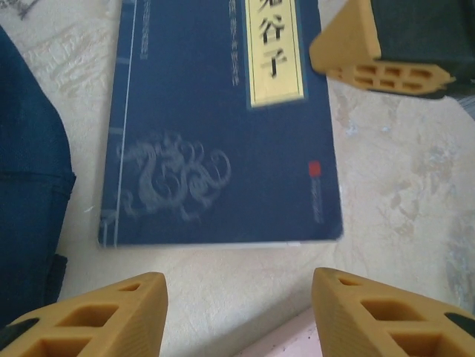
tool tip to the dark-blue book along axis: 9.2 cm
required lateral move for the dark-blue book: left
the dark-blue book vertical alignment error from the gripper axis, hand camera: up by 2.5 cm
